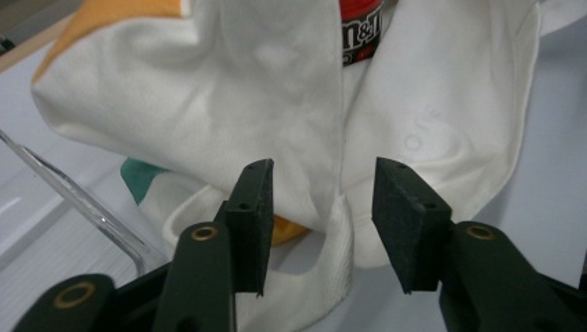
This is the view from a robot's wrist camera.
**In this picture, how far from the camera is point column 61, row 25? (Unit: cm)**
40.0 cm

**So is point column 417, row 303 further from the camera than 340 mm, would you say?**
Nope

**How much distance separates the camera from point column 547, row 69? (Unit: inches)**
8.1 in

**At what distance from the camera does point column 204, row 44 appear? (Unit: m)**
0.142 m

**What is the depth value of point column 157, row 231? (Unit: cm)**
17.6 cm

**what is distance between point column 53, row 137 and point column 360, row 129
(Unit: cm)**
24.8 cm

